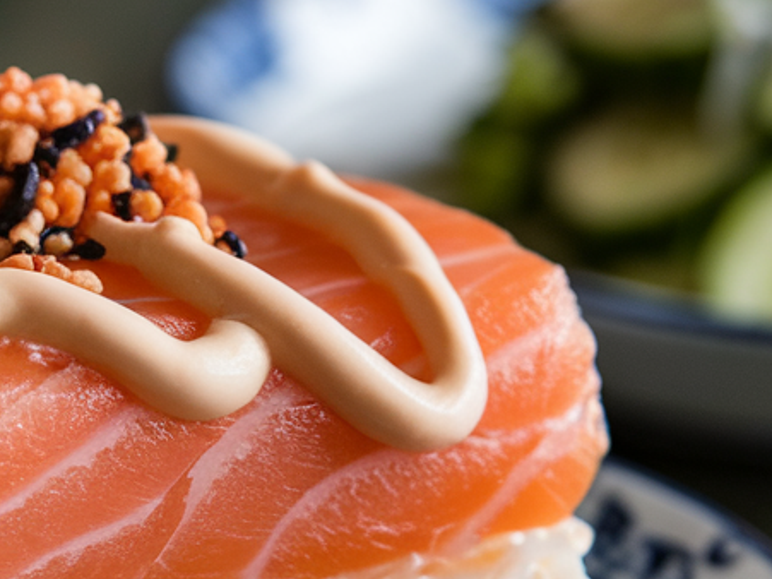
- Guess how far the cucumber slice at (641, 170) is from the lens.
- 387mm
